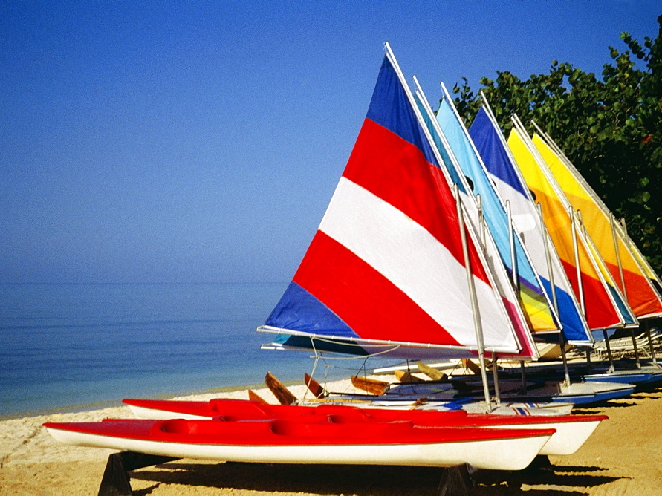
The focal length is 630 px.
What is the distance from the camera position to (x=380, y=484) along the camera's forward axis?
26.3 feet

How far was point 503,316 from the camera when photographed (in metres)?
9.40

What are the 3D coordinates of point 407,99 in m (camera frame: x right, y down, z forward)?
(1.33, -2.56, 10.85)

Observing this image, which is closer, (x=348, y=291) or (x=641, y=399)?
(x=348, y=291)

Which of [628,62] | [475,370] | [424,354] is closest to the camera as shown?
[424,354]

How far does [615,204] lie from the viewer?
2188cm

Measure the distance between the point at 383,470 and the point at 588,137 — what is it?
17.4 m

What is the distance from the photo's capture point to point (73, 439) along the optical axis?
8.18 meters

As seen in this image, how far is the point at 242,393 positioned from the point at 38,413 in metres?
6.72

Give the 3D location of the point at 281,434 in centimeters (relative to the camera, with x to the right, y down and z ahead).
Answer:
(-58, 220, 740)

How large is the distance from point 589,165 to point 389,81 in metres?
14.1

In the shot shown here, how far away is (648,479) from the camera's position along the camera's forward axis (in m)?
7.62

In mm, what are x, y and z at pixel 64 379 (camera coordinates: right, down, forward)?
(-12660, 6226, 29959)

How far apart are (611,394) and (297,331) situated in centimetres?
612

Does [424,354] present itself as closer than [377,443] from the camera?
No

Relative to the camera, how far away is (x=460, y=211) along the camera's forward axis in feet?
31.5

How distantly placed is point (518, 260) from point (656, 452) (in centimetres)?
433

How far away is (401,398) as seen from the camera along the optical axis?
36.2ft

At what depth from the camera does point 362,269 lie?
1068 centimetres

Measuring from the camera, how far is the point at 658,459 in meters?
8.51

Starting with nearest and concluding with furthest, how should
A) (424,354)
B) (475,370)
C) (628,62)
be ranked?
(424,354), (475,370), (628,62)

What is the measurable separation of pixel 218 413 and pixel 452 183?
5133mm
